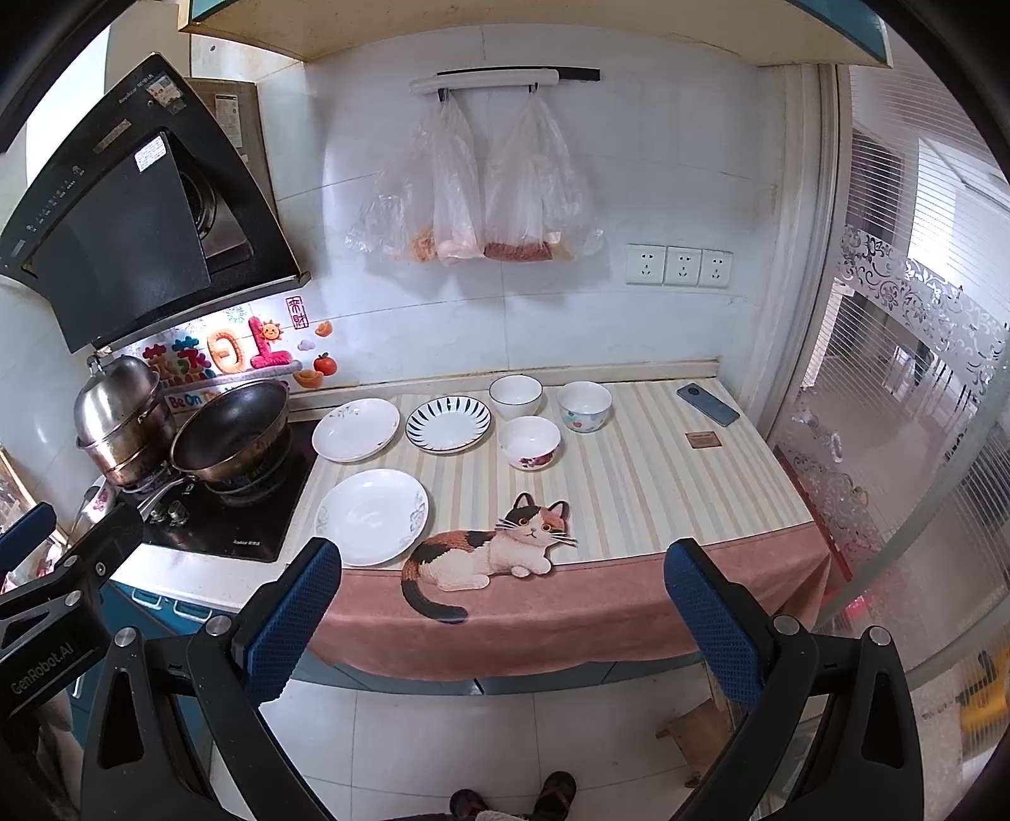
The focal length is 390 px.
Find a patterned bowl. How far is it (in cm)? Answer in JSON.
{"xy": [584, 400], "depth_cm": 80.8}
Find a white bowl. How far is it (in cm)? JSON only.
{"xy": [528, 440], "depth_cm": 70.4}
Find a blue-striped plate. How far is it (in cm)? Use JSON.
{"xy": [447, 423], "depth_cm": 79.3}
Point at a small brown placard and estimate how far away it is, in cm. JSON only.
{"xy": [706, 437], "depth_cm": 69.4}
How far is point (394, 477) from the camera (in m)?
0.665
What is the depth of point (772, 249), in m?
0.609
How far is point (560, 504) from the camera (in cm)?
61.4
